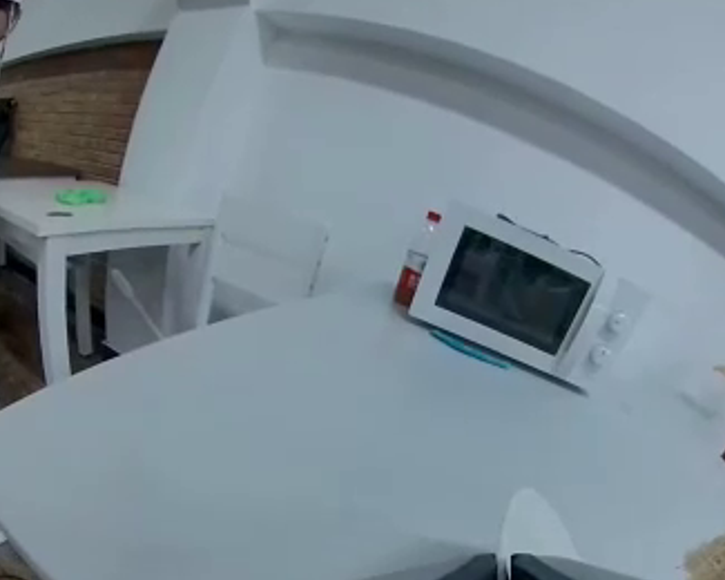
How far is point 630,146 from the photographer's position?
2.862ft

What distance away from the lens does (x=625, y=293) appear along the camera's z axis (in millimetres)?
505

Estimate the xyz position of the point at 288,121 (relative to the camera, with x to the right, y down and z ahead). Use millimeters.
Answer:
(-291, -614, 1315)

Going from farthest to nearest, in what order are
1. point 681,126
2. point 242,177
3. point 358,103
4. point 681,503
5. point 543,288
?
point 242,177
point 358,103
point 681,126
point 543,288
point 681,503

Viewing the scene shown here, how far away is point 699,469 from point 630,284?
1.275 ft

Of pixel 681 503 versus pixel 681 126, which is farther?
pixel 681 126

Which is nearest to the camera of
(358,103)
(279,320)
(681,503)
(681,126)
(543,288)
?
(681,503)

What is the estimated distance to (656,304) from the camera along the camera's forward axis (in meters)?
0.852

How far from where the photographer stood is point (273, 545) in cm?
16.6

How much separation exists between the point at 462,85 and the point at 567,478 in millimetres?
1200

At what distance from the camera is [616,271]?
0.908 m

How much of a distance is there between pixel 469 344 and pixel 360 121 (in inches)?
36.17

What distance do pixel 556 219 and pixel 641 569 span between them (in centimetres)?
103.8

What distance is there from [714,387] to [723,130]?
93.0 cm

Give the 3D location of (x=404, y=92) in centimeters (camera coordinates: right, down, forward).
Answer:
(10.0, -67.0, 114.9)

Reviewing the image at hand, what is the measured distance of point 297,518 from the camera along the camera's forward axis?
0.188 m

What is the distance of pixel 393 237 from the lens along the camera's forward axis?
1182mm

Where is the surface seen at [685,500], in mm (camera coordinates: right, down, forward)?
(408, 261, 238)

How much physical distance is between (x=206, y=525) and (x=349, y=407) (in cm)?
18.1

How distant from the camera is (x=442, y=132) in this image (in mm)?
1108

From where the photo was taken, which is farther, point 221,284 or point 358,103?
point 358,103

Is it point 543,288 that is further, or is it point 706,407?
point 706,407

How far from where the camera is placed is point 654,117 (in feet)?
2.410
